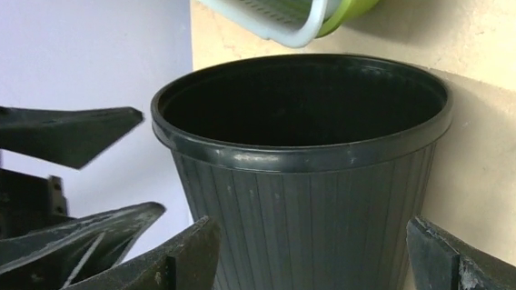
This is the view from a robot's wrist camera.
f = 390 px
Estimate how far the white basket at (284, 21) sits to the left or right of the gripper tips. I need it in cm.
left 2.7 centimeters
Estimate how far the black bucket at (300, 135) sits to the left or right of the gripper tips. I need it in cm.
left 1.7 centimeters
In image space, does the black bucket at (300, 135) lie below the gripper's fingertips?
no
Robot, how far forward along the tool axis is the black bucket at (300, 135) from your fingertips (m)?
0.236 meters
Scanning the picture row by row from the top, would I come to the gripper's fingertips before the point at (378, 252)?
yes
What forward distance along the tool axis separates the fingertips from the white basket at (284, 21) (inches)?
9.8 inches
